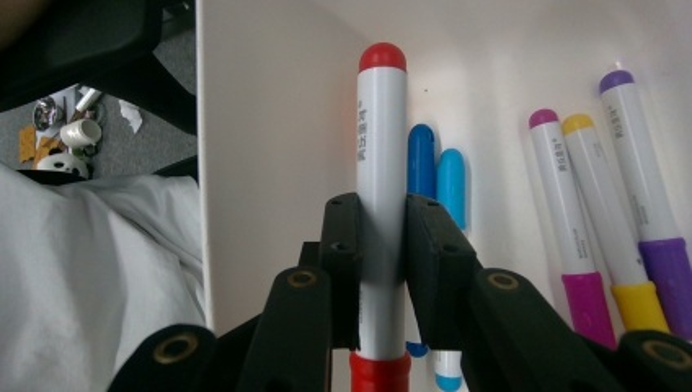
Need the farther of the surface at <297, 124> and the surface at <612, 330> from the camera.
Of the surface at <297, 124> and the surface at <612, 330>, the one with the larger depth is the surface at <612, 330>.
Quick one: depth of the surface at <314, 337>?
The camera is separated from the surface at <314, 337> by 5.2 centimetres.
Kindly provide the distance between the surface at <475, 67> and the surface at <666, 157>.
Between the surface at <475, 67> and the surface at <666, 157>, the distance is 10.7 centimetres.
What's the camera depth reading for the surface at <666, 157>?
Measured from the camera, the surface at <666, 157> is 17.7 centimetres away.
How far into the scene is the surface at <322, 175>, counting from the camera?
The depth at the surface at <322, 175> is 16.3 centimetres.
